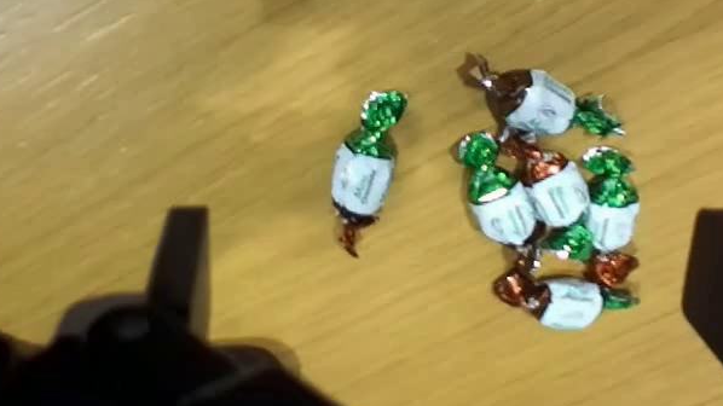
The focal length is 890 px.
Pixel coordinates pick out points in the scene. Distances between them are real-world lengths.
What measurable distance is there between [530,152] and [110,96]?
0.494ft

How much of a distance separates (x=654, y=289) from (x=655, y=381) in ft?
0.157

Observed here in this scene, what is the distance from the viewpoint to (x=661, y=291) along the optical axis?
376mm

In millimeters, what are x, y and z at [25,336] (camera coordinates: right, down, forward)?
(-127, 50, 328)

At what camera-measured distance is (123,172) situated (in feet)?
1.003

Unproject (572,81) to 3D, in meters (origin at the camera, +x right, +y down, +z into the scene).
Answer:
(0.075, -0.044, 0.323)

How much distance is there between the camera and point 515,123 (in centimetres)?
31.7

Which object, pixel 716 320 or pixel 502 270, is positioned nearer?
pixel 716 320

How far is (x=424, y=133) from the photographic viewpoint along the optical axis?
1.054 feet

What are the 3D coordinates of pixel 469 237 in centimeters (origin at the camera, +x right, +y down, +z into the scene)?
(4.1, 1.3, 34.6)

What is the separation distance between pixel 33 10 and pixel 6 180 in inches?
2.44

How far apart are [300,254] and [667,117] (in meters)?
0.145

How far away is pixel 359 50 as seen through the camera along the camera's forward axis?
0.302 meters

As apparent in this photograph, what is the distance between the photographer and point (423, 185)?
13.05 inches

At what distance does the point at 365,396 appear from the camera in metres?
0.373

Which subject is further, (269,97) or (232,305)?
(232,305)

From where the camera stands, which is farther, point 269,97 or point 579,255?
point 579,255

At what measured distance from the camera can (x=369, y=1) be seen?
0.965 feet

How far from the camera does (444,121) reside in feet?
1.052

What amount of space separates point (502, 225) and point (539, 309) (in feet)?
0.147

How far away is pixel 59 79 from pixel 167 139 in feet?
0.137

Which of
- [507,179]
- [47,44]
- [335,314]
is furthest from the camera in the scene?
[335,314]

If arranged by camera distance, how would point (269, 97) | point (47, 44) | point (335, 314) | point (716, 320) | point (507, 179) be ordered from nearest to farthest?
point (716, 320) < point (47, 44) < point (269, 97) < point (507, 179) < point (335, 314)
